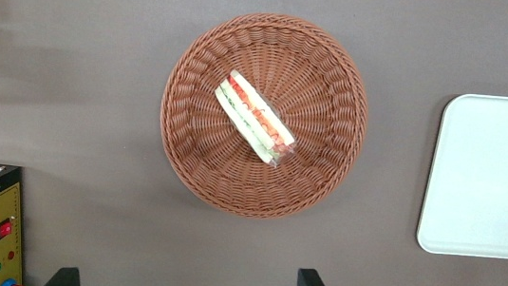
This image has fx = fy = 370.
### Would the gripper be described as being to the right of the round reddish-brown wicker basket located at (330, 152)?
No.

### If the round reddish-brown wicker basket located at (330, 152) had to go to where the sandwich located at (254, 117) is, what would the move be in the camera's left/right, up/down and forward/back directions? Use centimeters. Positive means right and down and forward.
(-12, -5, -7)

